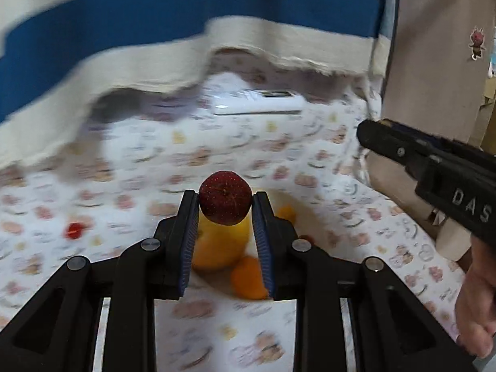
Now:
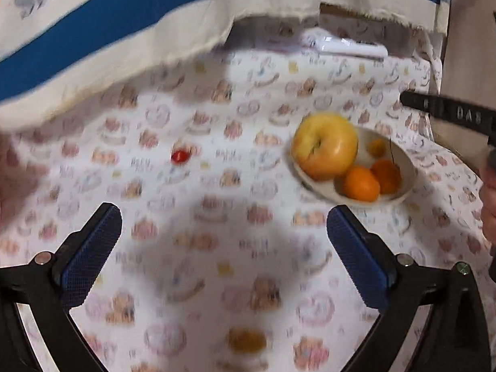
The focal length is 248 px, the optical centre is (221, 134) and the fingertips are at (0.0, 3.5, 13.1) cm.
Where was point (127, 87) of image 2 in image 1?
[12, 169]
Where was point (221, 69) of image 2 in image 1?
[98, 146]
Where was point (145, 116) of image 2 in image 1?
[36, 193]
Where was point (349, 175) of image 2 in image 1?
[236, 268]
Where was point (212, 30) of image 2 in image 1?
[50, 134]
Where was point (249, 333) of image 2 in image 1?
out of view
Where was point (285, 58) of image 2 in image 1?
[169, 127]
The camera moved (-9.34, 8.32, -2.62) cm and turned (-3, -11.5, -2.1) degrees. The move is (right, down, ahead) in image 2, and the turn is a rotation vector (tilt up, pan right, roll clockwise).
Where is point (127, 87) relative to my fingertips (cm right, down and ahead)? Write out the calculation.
Match in image 1: (12, 169)
Lens distortion: too large to triangulate
Estimated depth ≈ 31.3 cm
Right of the camera ≈ -12.8 cm
Down from the camera ≈ -6.3 cm
From the fingertips = (right, down, depth) - fingertips = (-12.8, -6.3, 31.3) - (0.0, 3.5, 13.1) = (-12.8, -9.8, 18.2) cm
Is that point where the fingertips would close? no
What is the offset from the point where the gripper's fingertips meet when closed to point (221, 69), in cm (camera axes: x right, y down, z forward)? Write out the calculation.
Match in image 1: (98, 146)
Lens distortion: too large to triangulate
Estimated depth ≈ 32.5 cm
Right of the camera ≈ 0.0 cm
Down from the camera ≈ -8.7 cm
From the fingertips = (right, down, depth) - fingertips = (0.0, -8.7, 32.5) - (0.0, 3.5, 13.1) = (0.0, -12.2, 19.4) cm
Is that point where the fingertips would close? no
